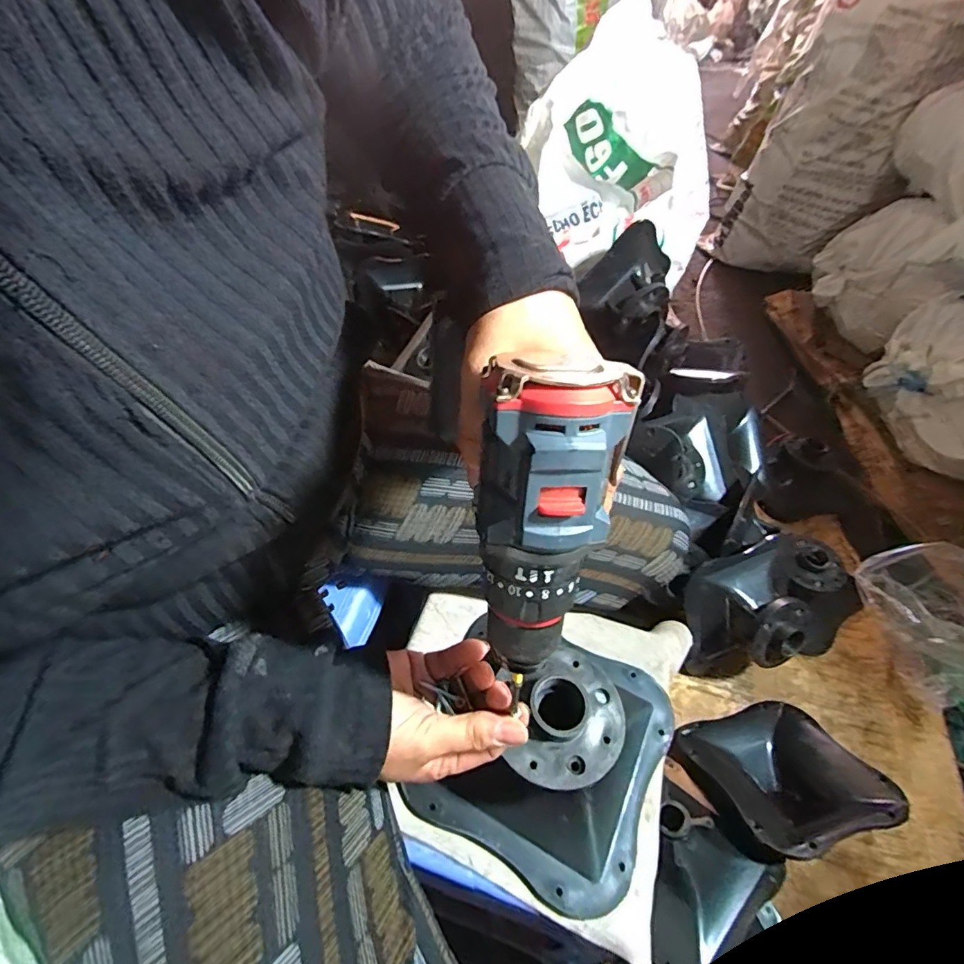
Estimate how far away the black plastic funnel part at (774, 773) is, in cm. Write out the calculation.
Edge pixels: (674, 734), (908, 818)
Physical span ~ 30.5 cm
Apparent span = sqrt((908 - 674)**2 + (818 - 734)**2) = 249 px
Focal length ~ 510 px
Distance from the camera = focal length * physical span / apparent span = 510 * 30.5 / 249 = 62.5 cm
